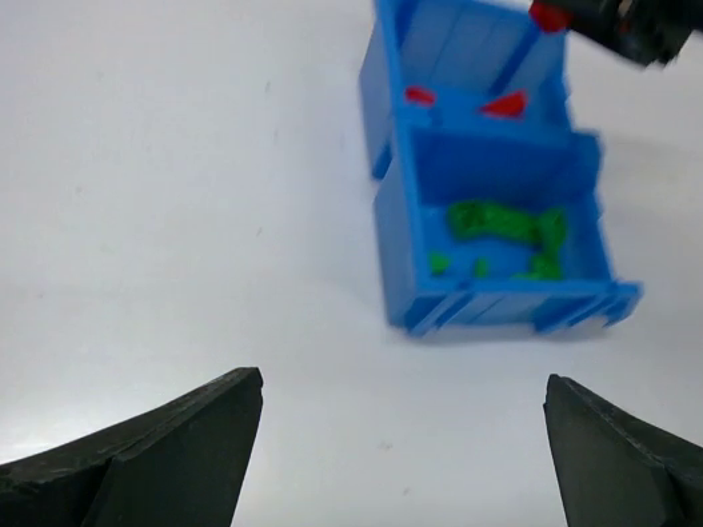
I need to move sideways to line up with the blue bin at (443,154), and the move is 0.022 m right.
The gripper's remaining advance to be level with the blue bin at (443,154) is 0.313 m.
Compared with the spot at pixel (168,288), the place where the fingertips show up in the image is lower.
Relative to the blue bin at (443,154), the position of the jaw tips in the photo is lower.
